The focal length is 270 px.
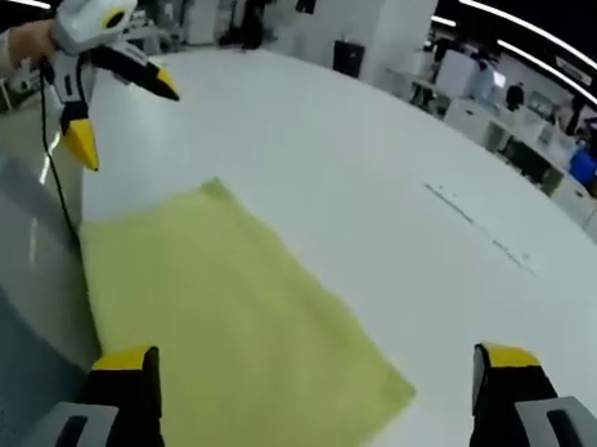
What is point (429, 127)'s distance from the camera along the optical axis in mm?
836

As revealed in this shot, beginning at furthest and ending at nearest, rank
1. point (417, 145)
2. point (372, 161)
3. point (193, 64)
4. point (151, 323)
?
point (193, 64) → point (417, 145) → point (372, 161) → point (151, 323)

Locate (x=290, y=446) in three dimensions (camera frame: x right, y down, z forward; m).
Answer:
(-0.009, 0.167, 0.155)

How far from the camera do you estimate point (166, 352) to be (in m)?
0.20

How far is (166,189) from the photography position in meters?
0.36

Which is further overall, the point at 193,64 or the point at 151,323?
the point at 193,64

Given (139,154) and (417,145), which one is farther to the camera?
(417,145)

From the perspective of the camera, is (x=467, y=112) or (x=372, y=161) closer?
(x=372, y=161)

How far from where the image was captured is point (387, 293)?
289 mm

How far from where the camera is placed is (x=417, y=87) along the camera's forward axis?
302.7 cm

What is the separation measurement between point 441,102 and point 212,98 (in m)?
3.28

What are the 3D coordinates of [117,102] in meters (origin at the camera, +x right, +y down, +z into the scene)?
(-0.547, -0.365, 0.627)

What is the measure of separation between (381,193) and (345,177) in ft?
0.22

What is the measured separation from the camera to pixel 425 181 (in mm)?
513

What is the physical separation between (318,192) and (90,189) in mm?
365

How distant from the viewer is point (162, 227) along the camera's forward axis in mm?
302

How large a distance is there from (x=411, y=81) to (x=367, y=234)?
325.9cm

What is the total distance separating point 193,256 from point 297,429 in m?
0.20

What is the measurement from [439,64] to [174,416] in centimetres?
285.7

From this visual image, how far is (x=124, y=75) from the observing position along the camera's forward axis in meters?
0.24

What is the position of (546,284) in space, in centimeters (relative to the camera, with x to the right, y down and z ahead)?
(45.4, 11.1, 33.8)

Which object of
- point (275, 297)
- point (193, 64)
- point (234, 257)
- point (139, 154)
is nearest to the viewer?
point (275, 297)

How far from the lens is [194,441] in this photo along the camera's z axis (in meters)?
0.14
